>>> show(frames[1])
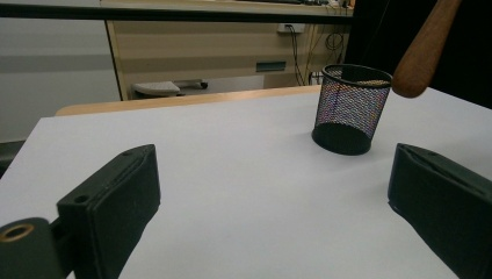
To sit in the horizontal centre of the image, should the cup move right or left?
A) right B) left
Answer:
B
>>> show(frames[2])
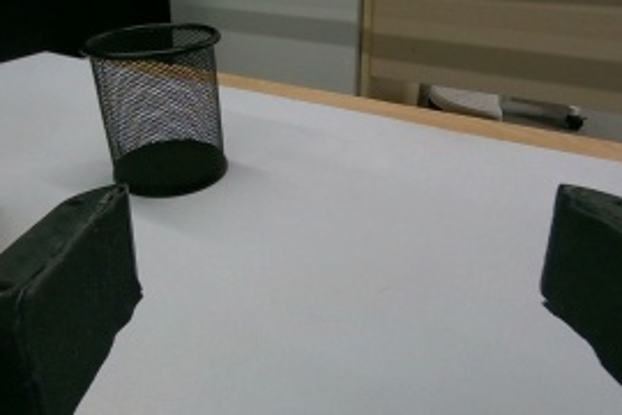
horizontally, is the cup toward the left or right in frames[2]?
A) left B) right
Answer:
A
